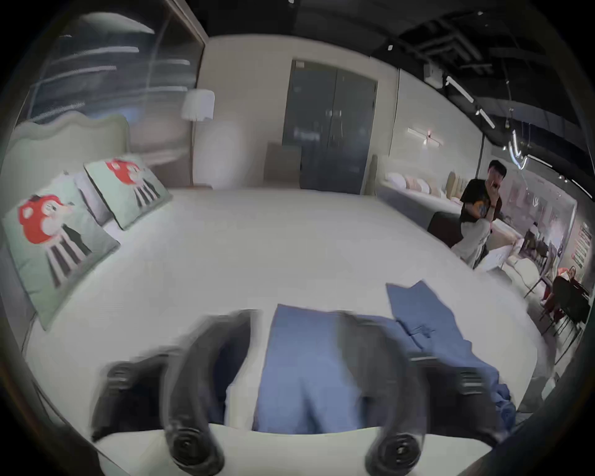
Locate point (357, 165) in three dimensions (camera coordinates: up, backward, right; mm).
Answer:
(1214, -2687, 991)

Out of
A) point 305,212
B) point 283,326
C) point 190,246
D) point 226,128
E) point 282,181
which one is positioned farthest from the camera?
point 226,128

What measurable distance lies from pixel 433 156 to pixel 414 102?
1194 millimetres

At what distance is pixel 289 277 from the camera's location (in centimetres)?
41.4

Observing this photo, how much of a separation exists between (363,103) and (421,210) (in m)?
1.924

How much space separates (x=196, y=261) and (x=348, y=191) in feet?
9.429

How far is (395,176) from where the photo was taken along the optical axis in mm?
2416

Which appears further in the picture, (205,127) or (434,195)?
(434,195)

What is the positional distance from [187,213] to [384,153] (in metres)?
3.108

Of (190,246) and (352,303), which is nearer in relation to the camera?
(352,303)

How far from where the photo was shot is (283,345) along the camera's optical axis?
251 mm

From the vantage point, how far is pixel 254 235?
57.3cm

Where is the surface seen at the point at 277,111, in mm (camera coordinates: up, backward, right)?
(1802, -2084, -291)

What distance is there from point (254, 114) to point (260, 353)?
2699 mm

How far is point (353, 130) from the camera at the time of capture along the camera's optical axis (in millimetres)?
2384

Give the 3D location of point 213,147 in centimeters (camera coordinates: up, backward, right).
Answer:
(131.1, -214.0, -121.6)

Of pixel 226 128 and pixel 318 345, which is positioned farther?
pixel 226 128

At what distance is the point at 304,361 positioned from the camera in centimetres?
22.3

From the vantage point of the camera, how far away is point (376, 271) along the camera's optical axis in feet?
1.536

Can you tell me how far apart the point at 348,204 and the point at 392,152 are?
97.46 inches

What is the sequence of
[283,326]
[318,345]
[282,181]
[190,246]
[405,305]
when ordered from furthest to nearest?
[282,181] → [190,246] → [405,305] → [283,326] → [318,345]

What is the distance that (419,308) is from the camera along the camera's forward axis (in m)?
0.337

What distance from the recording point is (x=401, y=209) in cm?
207.1
